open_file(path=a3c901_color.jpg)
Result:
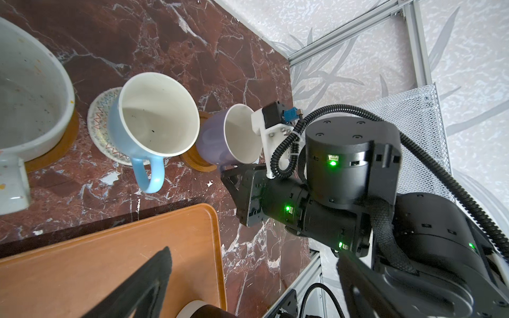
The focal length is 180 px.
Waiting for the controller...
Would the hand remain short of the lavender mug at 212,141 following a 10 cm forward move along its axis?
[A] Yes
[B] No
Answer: [A] Yes
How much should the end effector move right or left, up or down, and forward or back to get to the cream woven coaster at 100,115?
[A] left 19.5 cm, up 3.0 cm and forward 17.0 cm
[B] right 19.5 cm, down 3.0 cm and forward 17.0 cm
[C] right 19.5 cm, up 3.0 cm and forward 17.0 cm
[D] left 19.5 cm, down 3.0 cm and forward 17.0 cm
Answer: [A] left 19.5 cm, up 3.0 cm and forward 17.0 cm
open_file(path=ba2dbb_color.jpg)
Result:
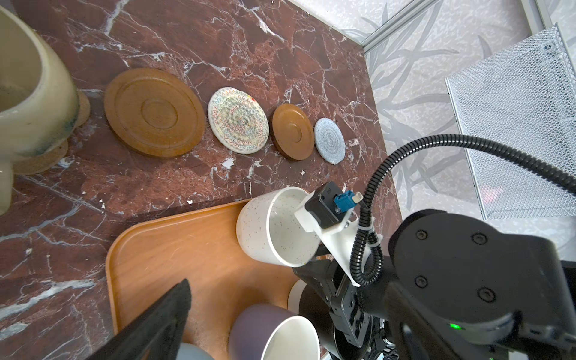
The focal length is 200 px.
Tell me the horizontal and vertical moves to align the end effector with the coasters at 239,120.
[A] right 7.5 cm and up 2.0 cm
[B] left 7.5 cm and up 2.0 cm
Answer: [B] left 7.5 cm and up 2.0 cm
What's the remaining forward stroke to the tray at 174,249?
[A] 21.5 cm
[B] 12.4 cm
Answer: [B] 12.4 cm
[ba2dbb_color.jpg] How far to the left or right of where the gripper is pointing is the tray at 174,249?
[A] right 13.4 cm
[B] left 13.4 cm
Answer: [B] left 13.4 cm
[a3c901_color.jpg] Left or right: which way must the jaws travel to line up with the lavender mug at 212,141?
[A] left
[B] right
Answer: [A] left
